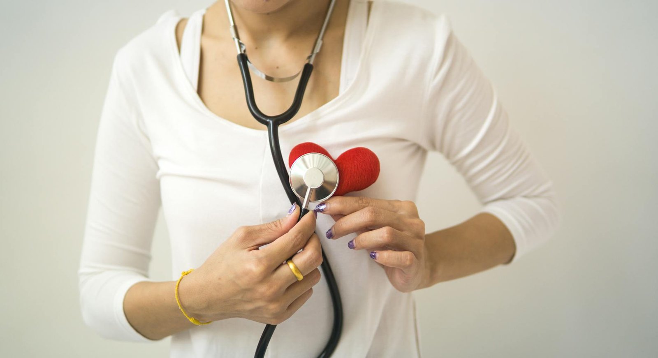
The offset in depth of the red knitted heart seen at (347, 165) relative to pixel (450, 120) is -11 centimeters.
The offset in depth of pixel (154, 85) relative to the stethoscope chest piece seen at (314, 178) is 14 centimeters.
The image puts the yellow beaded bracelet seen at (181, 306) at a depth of 58 centimeters.
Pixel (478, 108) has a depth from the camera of 64 centimeters.
